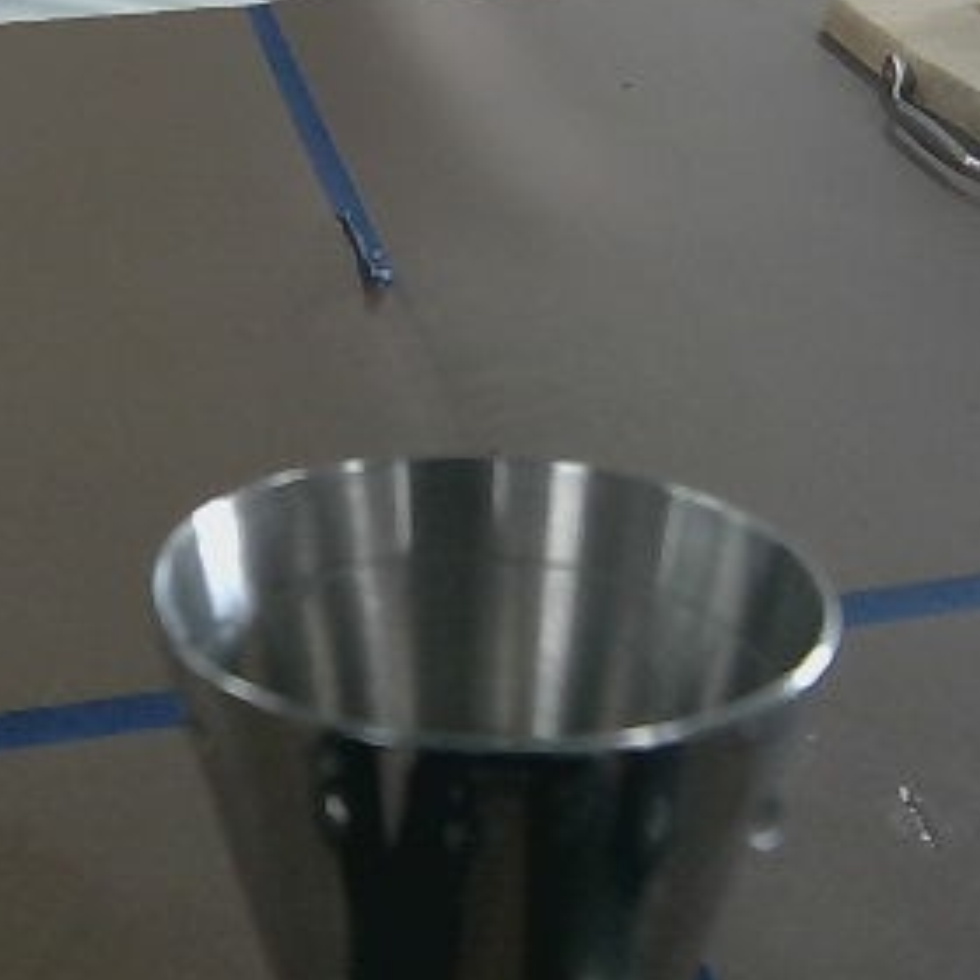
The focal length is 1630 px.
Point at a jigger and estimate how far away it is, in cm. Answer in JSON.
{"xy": [519, 873], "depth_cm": 17.1}
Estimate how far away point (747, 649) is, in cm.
20.6
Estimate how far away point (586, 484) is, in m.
0.222
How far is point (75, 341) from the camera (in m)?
0.440
